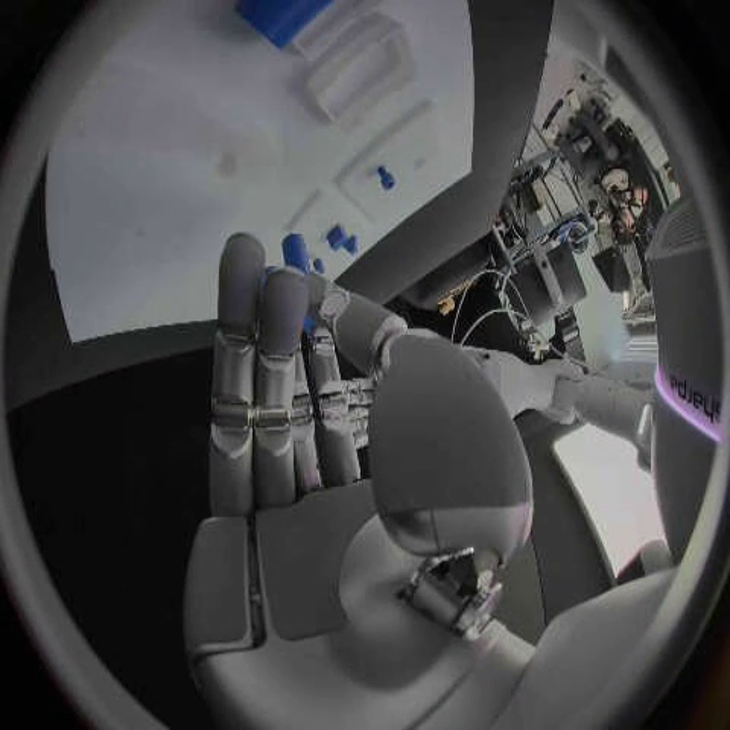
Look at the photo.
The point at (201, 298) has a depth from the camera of 20.0 cm.
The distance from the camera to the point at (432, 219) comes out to 34.4 cm.
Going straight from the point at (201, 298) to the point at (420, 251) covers 46.8 cm.
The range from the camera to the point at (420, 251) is 47.0 cm.
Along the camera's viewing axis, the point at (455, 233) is 45.5 cm out.
